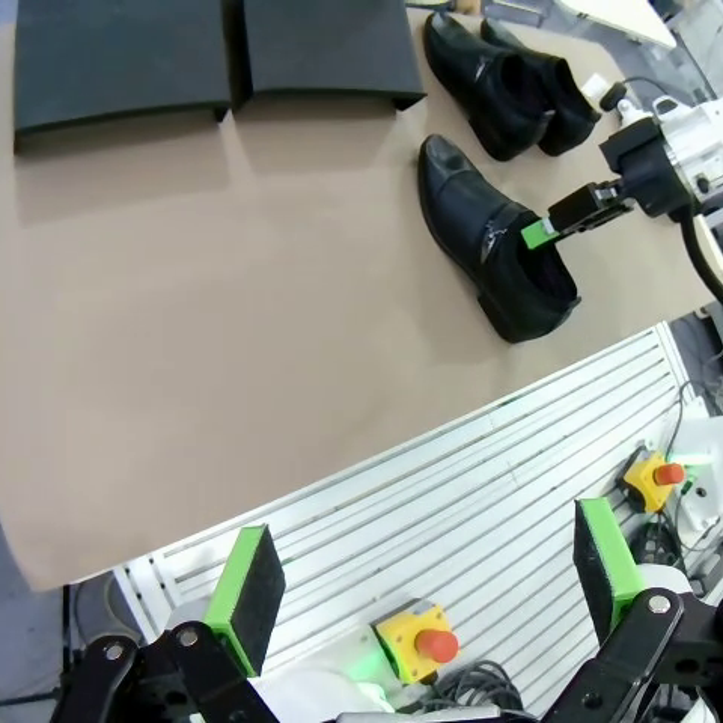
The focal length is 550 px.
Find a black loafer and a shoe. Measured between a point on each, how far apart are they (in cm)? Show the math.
Black loafer: at (571, 127), depth ≈ 70.9 cm
Shoe: at (524, 286), depth ≈ 57.4 cm
Difference in the image plane ≈ 27.8 cm
Depth difference = 70.9 - 57.4 = 13.5 cm
Straight-line distance = √(difference in the image plane² + depth difference²) = √(27.8² + 13.5²) = 30.9 cm
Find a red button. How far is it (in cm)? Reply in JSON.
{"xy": [437, 646], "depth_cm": 54.7}
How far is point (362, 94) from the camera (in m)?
0.55
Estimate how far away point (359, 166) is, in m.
0.60
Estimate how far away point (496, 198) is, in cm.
59.0
